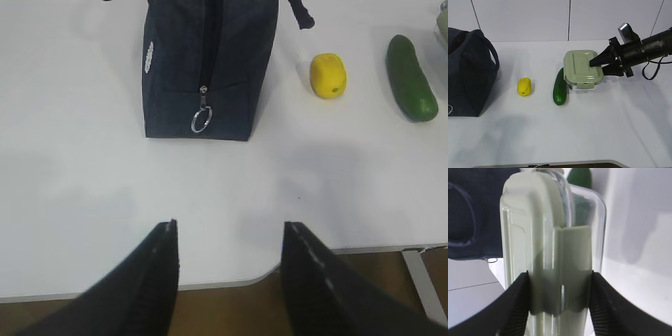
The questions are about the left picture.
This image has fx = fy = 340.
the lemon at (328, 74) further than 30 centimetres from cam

Yes.

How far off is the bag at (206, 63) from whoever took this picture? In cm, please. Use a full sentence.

Relative to the camera, the bag at (206, 63) sits at a depth of 32.0 centimetres.

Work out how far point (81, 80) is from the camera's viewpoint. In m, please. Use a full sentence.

From where the picture was taken, point (81, 80) is about 0.467 metres away.

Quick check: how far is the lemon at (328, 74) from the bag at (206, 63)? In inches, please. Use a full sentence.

Between the lemon at (328, 74) and the bag at (206, 63), the distance is 8.6 inches.

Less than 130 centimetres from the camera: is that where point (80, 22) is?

Yes.

